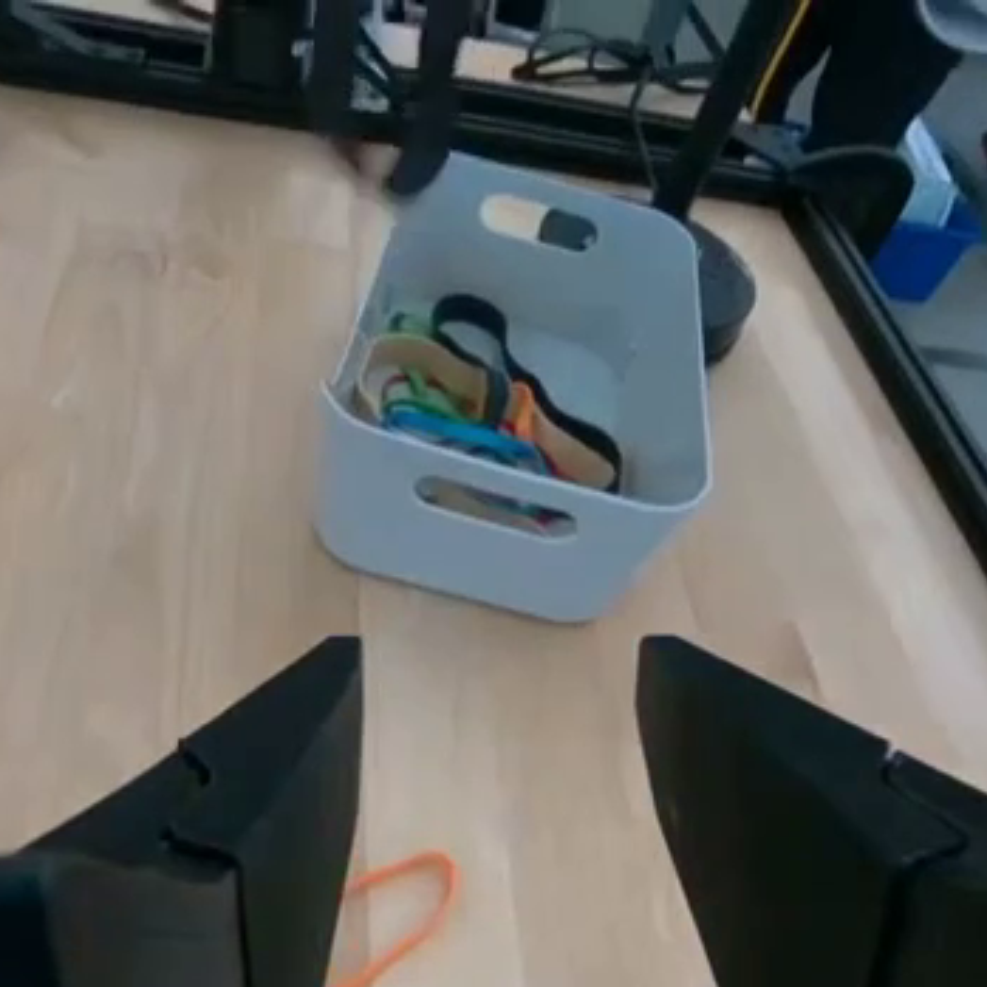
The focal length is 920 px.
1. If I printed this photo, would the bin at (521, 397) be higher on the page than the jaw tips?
Yes.
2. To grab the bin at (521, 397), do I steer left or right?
Aligning the TCP with the bin at (521, 397) requires a shift to the right.
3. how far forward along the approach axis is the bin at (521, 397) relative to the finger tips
The forward distance from the fingertips along the gripper's axis to the bin at (521, 397) is 12.1 in.
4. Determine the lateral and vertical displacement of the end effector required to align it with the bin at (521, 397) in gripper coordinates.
To center the bin at (521, 397) on the tool axis, the gripper moves 1.5 in right and 1.5 in down.
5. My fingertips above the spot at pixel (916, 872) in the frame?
Yes.
